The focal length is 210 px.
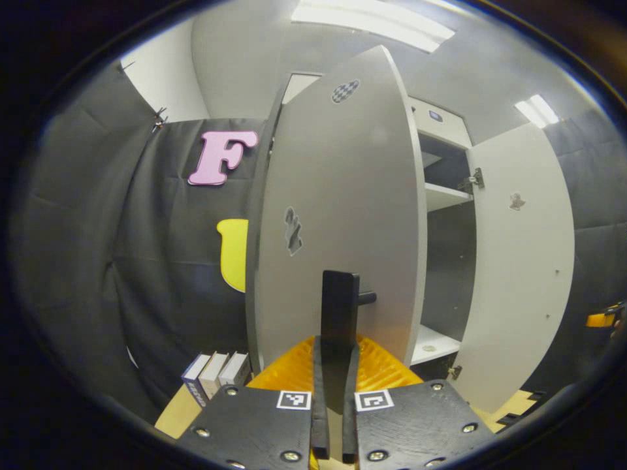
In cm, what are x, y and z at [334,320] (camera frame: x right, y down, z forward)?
(1.0, 5.0, 9.9)

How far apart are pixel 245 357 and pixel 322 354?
12.7 centimetres

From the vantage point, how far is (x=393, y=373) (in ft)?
0.218

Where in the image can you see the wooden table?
(179,411)

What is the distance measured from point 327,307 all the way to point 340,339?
21mm

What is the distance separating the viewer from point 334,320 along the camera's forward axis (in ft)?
0.325

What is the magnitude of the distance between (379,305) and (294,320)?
0.065 metres

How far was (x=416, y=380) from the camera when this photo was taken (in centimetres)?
5.8

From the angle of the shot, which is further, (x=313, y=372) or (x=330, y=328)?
(x=330, y=328)

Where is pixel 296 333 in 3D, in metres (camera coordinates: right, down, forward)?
(-0.013, 0.079, 0.133)

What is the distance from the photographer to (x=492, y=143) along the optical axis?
11.7 cm

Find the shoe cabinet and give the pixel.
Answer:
[443, 216]

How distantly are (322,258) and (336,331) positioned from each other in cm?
5.1

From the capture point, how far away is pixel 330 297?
10.2 cm

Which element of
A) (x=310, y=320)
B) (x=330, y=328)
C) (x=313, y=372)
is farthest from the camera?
(x=310, y=320)

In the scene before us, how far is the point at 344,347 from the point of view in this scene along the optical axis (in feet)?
0.305

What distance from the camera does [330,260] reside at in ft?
0.411

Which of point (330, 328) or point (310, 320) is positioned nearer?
point (330, 328)

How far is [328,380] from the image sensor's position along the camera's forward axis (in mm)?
93
